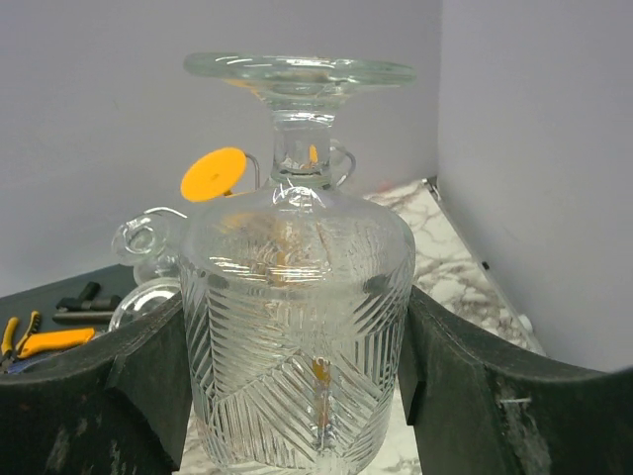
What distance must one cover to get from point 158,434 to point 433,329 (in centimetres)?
7.6

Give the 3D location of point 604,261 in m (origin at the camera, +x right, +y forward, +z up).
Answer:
(0.306, 0.411, -0.023)

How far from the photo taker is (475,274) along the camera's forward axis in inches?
25.67

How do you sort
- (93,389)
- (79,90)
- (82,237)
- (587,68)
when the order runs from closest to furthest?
(93,389) < (587,68) < (79,90) < (82,237)

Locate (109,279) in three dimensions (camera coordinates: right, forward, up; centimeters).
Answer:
(-40.5, 74.2, -7.6)

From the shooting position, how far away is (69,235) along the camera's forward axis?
0.758m

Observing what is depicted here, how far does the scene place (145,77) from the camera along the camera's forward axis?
0.593 meters

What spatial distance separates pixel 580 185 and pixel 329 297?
437 millimetres

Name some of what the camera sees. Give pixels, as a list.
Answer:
- cut wine glass [297,336]

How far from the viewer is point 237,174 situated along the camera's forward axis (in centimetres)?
38.0

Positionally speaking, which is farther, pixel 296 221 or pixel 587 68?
pixel 587 68

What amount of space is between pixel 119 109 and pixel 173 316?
0.621 m

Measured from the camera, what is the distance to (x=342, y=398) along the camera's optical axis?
10.5 cm

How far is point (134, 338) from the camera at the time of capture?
9.3 centimetres

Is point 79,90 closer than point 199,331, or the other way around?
point 199,331

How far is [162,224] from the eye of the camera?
0.354 meters

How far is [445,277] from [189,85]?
1.721 ft

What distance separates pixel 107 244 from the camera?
791 millimetres
